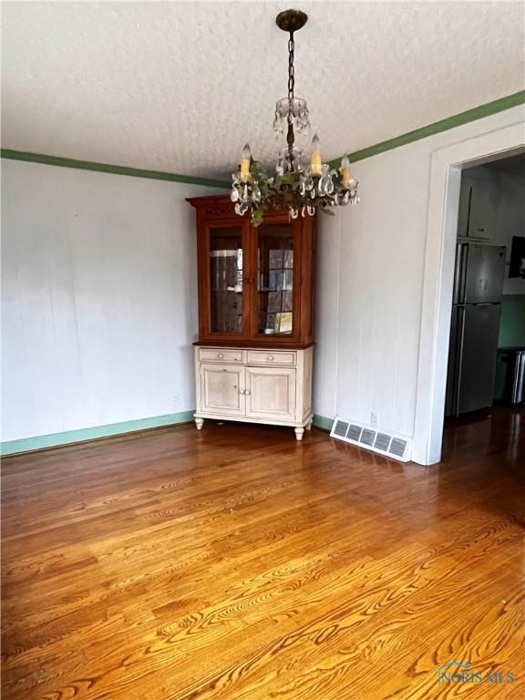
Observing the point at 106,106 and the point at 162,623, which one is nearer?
the point at 162,623

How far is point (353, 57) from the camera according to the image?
1943mm

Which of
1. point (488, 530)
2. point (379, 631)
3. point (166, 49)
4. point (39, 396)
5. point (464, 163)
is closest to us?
point (379, 631)

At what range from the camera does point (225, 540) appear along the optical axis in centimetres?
215

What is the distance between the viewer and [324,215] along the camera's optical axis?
3.71m

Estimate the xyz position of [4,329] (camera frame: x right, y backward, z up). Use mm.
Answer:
(-2084, -3207, 165)

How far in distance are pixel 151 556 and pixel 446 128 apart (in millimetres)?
3203

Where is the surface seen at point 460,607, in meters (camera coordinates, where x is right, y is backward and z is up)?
(0.83, -1.66, -1.08)

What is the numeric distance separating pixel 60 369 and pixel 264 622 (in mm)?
2729

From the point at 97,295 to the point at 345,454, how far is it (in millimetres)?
2570

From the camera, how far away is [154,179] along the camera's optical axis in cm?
372

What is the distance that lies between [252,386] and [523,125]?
2672mm

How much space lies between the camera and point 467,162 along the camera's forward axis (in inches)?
104

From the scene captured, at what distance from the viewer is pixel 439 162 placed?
9.03 ft

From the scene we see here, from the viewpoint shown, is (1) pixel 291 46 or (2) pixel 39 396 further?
(2) pixel 39 396

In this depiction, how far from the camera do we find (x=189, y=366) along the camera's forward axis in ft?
13.6

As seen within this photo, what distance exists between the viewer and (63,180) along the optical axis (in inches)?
131

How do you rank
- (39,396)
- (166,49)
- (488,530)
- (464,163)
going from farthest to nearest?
(39,396) > (464,163) > (488,530) > (166,49)

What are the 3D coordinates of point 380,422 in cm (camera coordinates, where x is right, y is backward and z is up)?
(100, -338, -62)

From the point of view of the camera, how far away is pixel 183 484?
278cm

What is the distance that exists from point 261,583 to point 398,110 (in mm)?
2836

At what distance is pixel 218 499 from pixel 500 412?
11.6 ft

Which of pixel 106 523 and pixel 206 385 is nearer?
pixel 106 523
